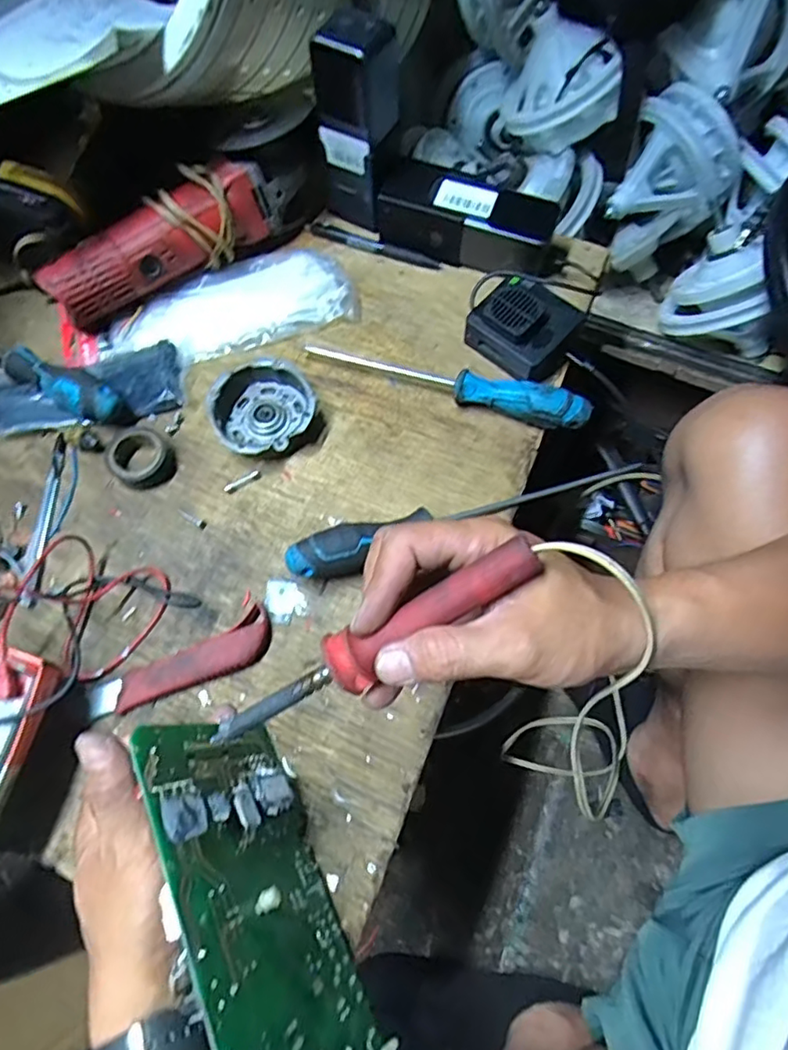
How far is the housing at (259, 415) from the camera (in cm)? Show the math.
Edge pixels: (208, 412), (321, 413)
Actual size across the view ≈ 9.5 cm
Size in the image = √((321 − 208)² + (413 − 412)²) = 113 px
Focal length ≈ 590 px
Depth = focal length × actual size ÷ size in the image = 590 × 9.5 ÷ 113 = 49.6 cm
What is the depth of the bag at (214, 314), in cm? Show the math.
Edge pixels: (101, 354), (351, 282)
Actual size across the view ≈ 23.7 cm
Size in the image = √((351 − 101)² + (354 − 282)²) = 260 px
Depth = focal length × actual size ÷ size in the image = 590 × 23.7 ÷ 260 = 53.8 cm
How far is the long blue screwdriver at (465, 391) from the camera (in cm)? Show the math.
Edge pixels: (309, 355), (592, 406)
Actual size across the view ≈ 24.5 cm
Size in the image = √((592 − 309)² + (406 − 355)²) = 288 px
Depth = focal length × actual size ÷ size in the image = 590 × 24.5 ÷ 288 = 50.2 cm
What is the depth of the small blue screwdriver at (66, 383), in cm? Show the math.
Edge pixels: (10, 349), (128, 422)
Actual size across the view ≈ 11.7 cm
Size in the image = √((128 − 10)² + (422 − 349)²) = 139 px
Depth = focal length × actual size ÷ size in the image = 590 × 11.7 ÷ 139 = 49.7 cm
